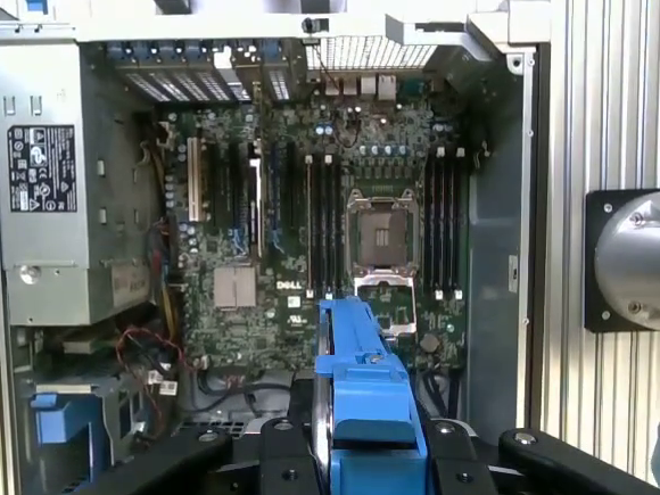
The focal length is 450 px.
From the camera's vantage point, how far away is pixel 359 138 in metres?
0.472

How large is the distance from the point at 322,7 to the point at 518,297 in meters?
0.345

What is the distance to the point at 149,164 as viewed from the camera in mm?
445

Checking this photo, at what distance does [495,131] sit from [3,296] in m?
0.432

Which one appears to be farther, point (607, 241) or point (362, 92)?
point (607, 241)

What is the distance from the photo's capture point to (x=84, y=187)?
32.8 cm

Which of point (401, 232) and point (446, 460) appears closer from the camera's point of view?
point (446, 460)

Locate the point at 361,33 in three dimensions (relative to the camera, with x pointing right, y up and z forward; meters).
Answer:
(0.022, 0.152, 0.320)

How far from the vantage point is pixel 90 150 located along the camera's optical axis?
33.5cm

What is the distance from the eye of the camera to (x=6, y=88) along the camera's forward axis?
32.0 centimetres

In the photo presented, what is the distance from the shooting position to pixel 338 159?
1.540 feet

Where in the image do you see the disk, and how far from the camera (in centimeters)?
(368,404), 9.6 centimeters

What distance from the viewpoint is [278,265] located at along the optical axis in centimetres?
47.9

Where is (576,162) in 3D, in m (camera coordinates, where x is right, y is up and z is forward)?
(0.275, 0.095, 0.503)

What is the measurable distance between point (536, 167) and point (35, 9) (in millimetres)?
386

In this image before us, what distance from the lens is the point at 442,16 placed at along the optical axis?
1.596ft
